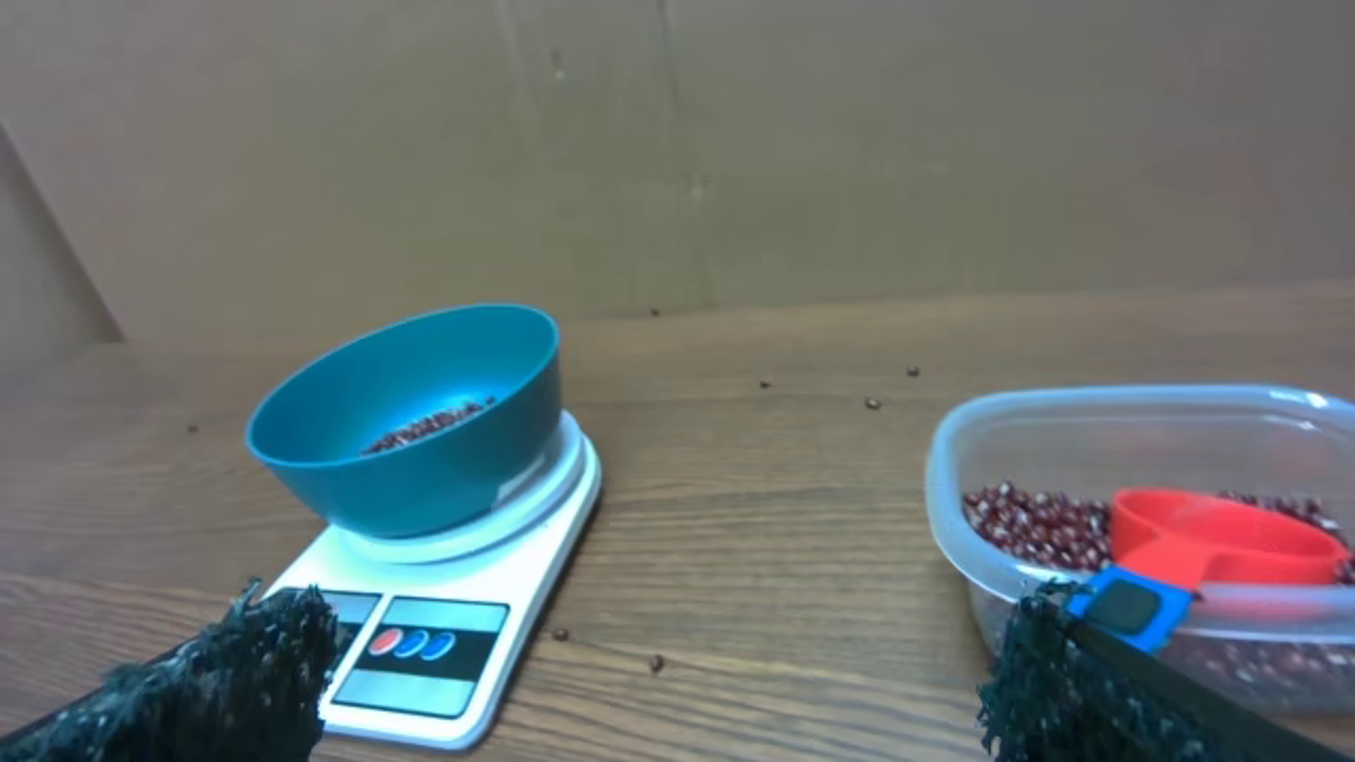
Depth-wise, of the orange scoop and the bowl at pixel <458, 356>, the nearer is the orange scoop.
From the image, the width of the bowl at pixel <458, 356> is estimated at 5.4 inches.
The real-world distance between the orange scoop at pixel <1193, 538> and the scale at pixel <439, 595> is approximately 12.2 inches.
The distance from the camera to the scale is 13.2 inches.
